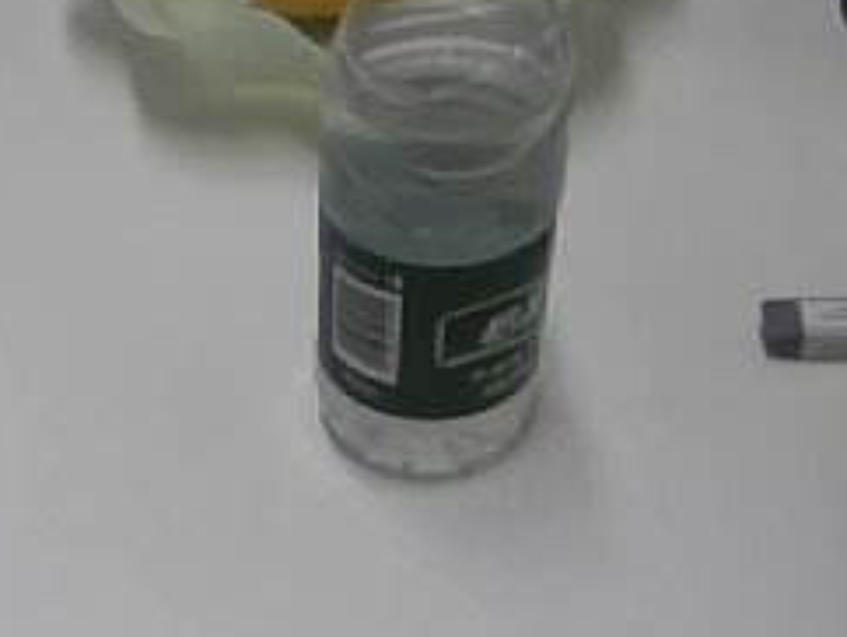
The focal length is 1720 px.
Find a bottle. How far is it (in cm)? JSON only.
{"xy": [453, 64], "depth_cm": 36.7}
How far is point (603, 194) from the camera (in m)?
0.527
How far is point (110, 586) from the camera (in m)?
0.440
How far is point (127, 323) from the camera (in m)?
0.503
